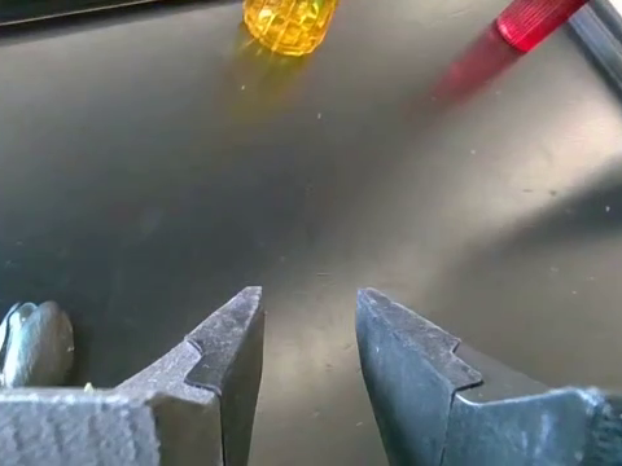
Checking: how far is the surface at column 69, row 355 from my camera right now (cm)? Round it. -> 19 cm
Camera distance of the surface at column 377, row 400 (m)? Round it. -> 0.09 m
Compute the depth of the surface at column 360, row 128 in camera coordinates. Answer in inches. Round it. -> 13 in
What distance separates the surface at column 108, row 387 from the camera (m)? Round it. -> 0.21 m
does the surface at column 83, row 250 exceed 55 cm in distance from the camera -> no
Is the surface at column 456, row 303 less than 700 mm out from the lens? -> yes
